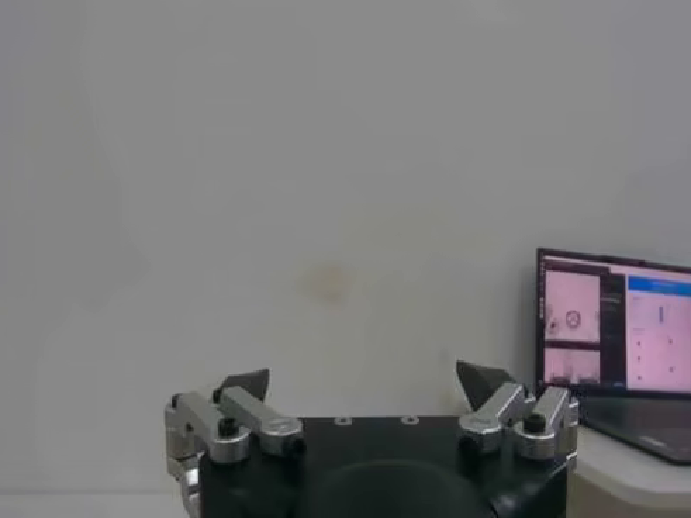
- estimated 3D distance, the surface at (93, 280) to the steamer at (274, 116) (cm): Not visible
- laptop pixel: (624, 331)
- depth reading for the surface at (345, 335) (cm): 73
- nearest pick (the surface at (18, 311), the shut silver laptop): Shut silver laptop not found
